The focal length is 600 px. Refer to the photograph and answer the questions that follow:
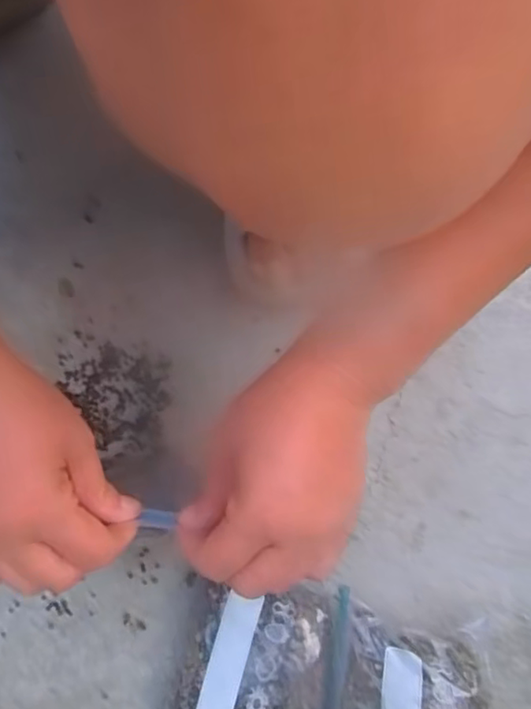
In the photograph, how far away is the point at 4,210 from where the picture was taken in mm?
539

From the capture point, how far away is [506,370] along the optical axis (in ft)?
1.666

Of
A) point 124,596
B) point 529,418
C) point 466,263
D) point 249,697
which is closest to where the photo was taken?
point 466,263

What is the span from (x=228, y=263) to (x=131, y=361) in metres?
0.116

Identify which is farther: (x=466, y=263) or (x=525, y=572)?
(x=525, y=572)

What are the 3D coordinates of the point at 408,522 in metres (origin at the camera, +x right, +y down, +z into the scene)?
(0.112, 0.132, 0.467)

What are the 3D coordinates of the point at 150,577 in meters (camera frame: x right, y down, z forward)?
(-0.089, 0.173, 0.452)

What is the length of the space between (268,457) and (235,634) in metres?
0.175

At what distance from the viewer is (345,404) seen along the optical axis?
0.994 feet

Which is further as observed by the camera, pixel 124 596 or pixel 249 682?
pixel 124 596

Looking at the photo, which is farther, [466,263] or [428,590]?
[428,590]

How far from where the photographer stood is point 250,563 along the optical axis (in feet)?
0.986

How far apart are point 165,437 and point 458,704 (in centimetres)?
27.5

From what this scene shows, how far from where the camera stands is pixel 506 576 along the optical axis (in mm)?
460

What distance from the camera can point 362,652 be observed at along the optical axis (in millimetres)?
392

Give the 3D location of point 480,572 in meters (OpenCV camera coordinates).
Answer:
(0.165, 0.167, 0.458)

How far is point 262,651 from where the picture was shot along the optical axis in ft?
1.297

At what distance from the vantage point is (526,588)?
0.460 meters

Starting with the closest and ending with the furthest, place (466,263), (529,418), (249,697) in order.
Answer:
(466,263) → (249,697) → (529,418)

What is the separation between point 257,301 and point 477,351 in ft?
0.621

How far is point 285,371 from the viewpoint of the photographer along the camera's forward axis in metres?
0.303

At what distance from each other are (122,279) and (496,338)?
1.055 ft

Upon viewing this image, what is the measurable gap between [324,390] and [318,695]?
23.4 centimetres
